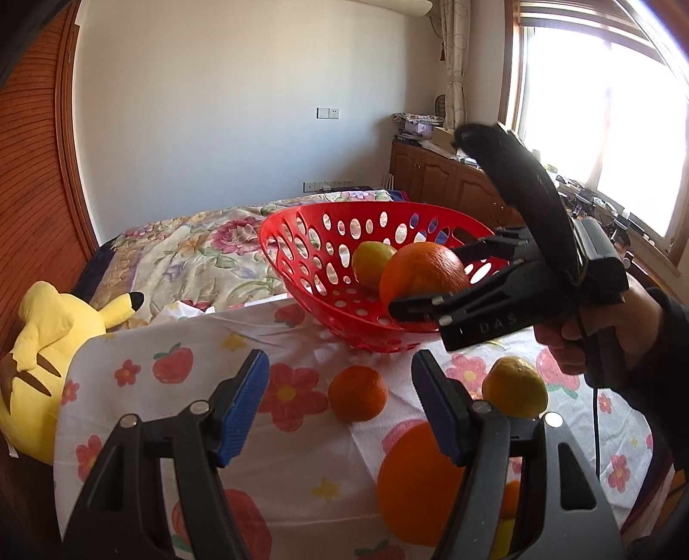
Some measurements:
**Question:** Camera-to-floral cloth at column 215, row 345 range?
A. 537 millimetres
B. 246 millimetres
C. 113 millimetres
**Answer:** B

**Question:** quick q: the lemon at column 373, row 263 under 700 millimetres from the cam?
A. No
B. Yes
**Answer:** B

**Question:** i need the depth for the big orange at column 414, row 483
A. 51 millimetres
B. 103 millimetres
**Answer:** B

